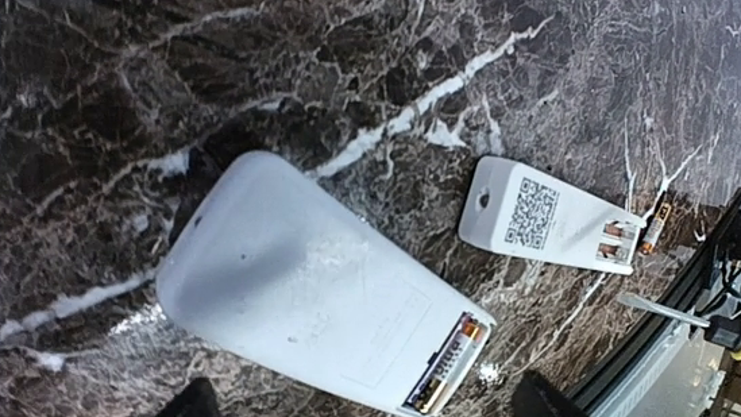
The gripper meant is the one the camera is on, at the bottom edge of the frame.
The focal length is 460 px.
### I need the offset from my fingertips to the QR label @ (537, 200) along my own left/right, up/down and forward/back axes.
It needs 7 centimeters to the right, 0 centimeters up and 9 centimeters forward.

### Lateral offset direction of the yellow-handled screwdriver @ (733, 339) relative to the TCP: left or right?
Right, no doubt.

### What's the along-axis gap between the gripper tips and the yellow-handled screwdriver @ (733, 339)?
3 centimeters from the fingertips.

